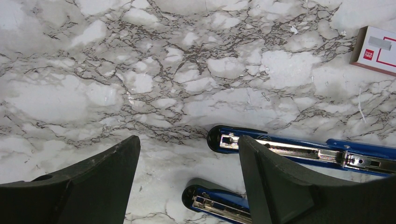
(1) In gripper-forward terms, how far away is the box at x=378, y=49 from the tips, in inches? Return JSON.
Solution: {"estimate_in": 4.1}
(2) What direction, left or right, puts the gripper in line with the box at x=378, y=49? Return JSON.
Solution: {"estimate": "right"}
